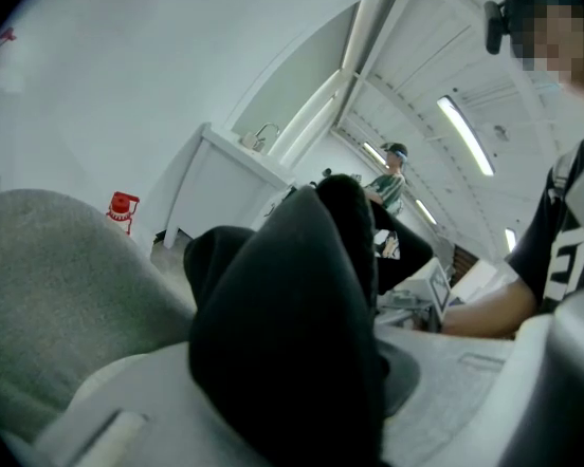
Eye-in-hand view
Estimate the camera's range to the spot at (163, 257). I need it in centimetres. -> 98.4 centimetres
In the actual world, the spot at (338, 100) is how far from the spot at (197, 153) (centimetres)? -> 408.0 centimetres
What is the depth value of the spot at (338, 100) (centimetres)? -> 319.5 centimetres
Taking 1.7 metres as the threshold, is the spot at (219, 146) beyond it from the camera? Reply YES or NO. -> NO
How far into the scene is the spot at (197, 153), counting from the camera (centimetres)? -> 77.1 centimetres
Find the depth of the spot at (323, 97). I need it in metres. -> 2.472 metres
